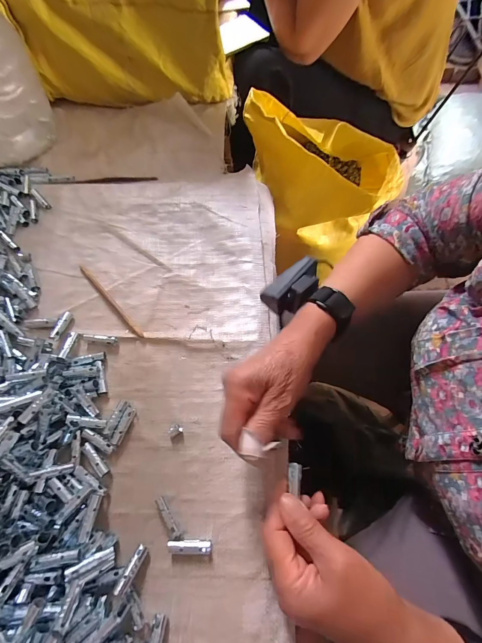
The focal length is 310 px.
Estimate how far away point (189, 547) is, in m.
0.285
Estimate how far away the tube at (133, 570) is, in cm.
27.8
